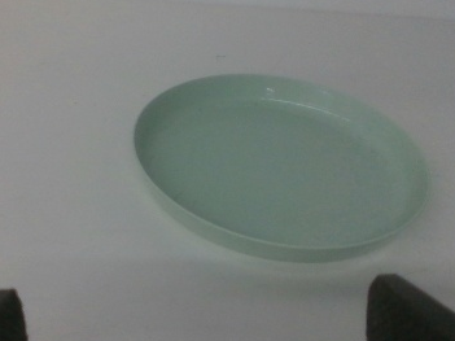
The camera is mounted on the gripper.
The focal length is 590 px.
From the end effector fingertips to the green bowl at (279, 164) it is twenty-seven centimetres.
